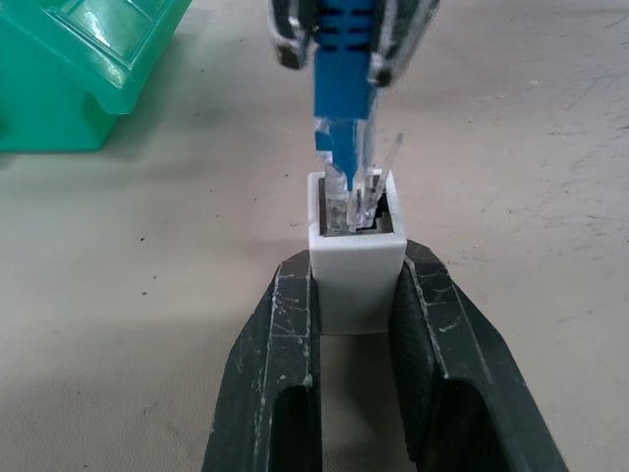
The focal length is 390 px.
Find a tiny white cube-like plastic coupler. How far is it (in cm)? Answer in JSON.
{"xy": [357, 267], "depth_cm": 7.5}
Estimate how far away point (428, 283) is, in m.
0.073
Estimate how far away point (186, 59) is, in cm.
17.4
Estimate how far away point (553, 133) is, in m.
0.129
